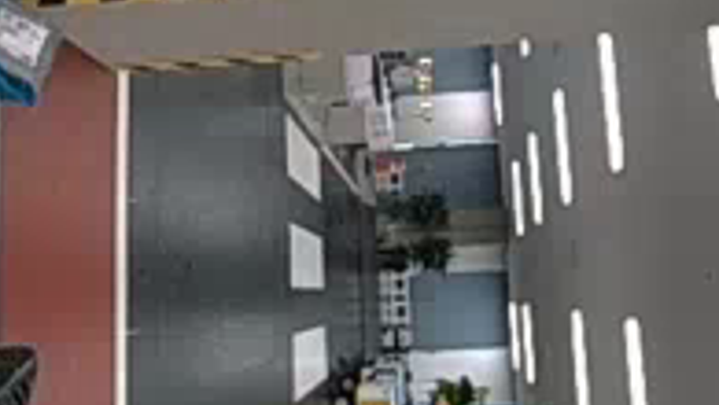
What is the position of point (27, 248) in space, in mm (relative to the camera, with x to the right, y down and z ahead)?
(-975, 134, 2332)

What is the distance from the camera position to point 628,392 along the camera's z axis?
6.505m

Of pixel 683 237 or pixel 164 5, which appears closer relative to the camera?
pixel 164 5

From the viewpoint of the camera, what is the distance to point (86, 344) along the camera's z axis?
8.934 feet

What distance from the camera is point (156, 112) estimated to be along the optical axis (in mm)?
3546

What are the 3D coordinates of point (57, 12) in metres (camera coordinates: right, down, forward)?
(-0.929, -0.584, 2.406)

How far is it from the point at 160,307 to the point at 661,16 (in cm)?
231.4

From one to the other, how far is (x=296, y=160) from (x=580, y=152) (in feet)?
8.988

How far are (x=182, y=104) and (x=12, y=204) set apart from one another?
5.755ft

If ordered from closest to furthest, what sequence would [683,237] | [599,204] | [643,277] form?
[683,237], [643,277], [599,204]

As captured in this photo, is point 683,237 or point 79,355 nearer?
point 79,355

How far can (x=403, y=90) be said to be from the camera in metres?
12.296

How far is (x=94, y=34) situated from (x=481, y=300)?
10.667 metres

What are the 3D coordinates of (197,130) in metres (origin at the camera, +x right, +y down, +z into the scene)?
(-0.854, -0.380, 4.171)

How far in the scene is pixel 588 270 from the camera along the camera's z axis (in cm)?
786.7

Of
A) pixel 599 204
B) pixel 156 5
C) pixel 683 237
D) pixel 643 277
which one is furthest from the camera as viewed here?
pixel 599 204

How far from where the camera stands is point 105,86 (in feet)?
9.662

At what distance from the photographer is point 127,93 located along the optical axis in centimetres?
317.1

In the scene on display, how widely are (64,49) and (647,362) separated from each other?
4848 mm

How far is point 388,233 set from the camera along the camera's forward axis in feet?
42.621

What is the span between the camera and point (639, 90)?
565.7 cm

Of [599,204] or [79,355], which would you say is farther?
[599,204]

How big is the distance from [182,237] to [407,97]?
29.874 ft
